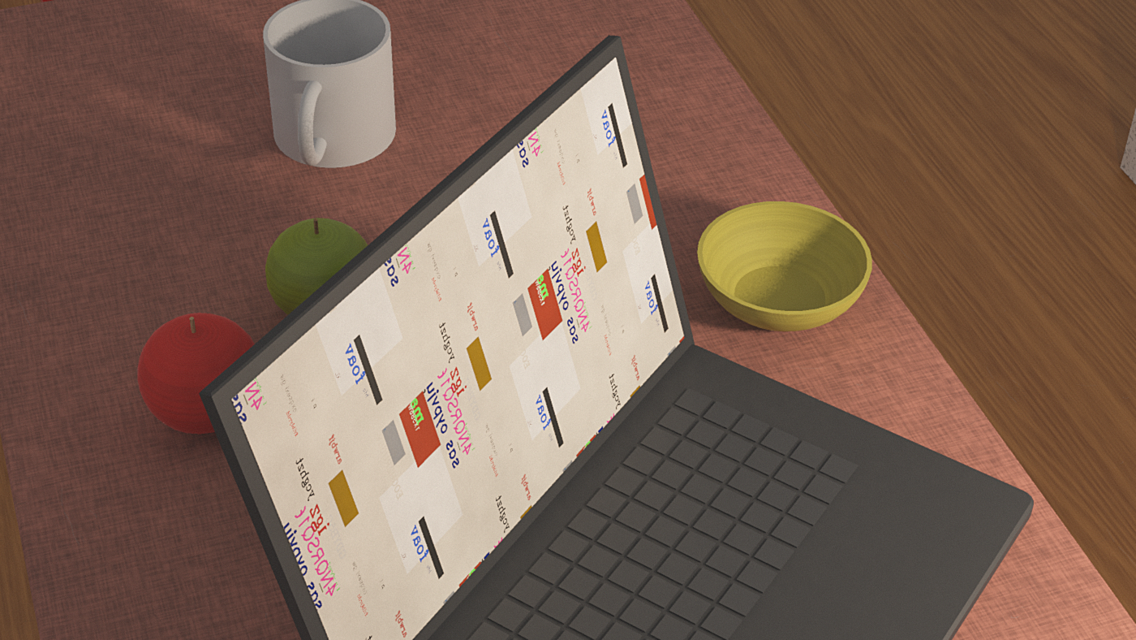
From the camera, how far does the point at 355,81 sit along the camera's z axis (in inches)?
49.64

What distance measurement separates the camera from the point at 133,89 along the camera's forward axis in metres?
1.36

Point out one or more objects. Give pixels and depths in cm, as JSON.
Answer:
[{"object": "mug", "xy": [330, 96], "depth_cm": 126.2}]

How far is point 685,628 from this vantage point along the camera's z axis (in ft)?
3.28

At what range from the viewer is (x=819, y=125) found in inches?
105.84

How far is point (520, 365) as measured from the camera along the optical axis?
102.2 cm

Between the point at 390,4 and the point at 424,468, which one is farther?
the point at 390,4

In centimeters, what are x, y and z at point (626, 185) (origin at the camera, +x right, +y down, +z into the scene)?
(3.2, -7.5, 107.8)

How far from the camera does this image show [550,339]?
40.99 inches

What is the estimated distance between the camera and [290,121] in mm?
1285

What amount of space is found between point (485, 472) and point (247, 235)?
318 millimetres

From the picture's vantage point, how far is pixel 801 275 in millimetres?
1221

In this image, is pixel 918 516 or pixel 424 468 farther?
pixel 918 516

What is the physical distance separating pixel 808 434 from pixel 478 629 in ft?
0.77

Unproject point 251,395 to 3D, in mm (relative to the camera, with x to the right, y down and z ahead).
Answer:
(-141, 34, 862)

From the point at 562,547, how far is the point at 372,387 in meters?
0.17

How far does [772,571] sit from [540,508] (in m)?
0.13

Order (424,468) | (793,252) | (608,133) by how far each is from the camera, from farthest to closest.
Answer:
(793,252), (608,133), (424,468)
